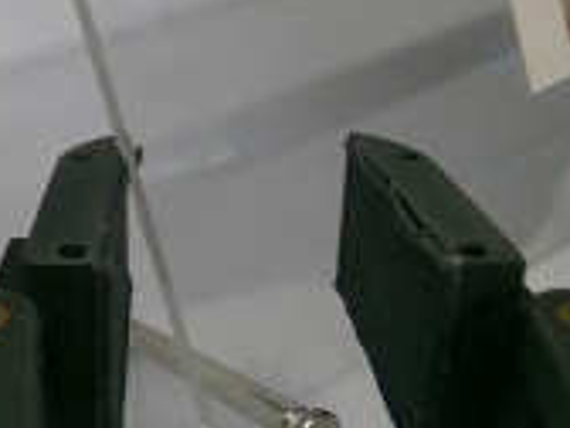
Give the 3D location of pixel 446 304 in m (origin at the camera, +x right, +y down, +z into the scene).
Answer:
(0.016, 0.009, 0.079)

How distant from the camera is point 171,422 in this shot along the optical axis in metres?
0.150

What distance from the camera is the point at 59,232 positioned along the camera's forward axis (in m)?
0.078

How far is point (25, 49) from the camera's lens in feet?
0.681

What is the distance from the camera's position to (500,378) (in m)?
0.081

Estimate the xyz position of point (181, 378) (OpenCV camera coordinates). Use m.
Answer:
(-0.023, 0.035, 0.159)

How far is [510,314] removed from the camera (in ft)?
0.260

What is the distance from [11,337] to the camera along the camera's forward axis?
0.066 meters

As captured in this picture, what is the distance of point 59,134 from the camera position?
192mm

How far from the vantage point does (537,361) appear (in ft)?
0.241

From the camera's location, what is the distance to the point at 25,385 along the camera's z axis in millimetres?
60

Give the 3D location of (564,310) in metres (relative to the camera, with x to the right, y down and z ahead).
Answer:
(0.026, 0.009, 0.077)
